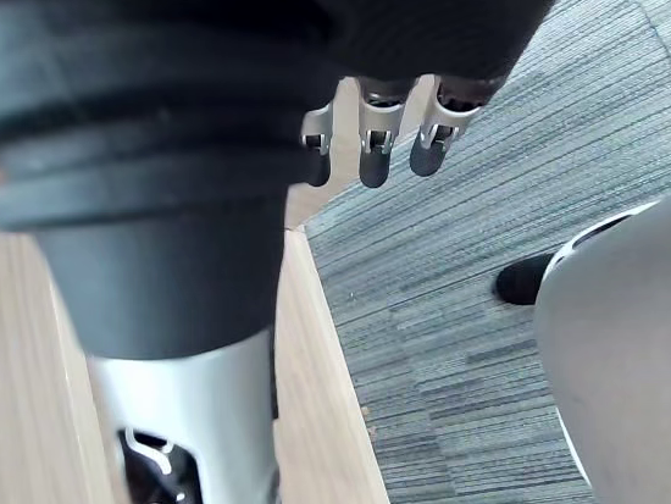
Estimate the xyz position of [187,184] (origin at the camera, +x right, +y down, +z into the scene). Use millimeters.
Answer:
(-20, -9, 48)

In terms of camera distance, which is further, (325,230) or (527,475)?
(325,230)

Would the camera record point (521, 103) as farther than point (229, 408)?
Yes

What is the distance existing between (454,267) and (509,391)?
0.657 feet

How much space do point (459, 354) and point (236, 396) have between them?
1.917 feet

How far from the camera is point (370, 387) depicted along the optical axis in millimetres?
646

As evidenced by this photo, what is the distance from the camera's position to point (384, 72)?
7.7 centimetres

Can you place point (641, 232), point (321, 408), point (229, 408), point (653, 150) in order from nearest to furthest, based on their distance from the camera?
point (229, 408)
point (641, 232)
point (653, 150)
point (321, 408)

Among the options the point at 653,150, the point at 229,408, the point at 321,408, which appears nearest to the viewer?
the point at 229,408

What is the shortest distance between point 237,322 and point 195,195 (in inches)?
0.83

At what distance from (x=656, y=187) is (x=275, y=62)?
62.0 cm

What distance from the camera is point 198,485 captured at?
0.061 m

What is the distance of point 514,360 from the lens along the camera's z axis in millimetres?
550

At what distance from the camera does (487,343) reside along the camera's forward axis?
1.866 ft

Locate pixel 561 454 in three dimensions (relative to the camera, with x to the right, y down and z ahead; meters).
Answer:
(0.316, 0.283, 0.510)

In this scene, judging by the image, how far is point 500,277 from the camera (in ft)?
1.847

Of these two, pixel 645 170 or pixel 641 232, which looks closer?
pixel 641 232

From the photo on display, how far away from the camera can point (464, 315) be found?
0.588 m

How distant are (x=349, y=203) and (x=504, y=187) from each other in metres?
0.263

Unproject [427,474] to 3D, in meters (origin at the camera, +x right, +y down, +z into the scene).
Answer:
(0.150, 0.362, 0.587)

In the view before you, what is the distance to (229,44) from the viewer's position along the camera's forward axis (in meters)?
0.046

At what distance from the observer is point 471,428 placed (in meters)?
0.565

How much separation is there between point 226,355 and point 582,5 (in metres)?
0.732
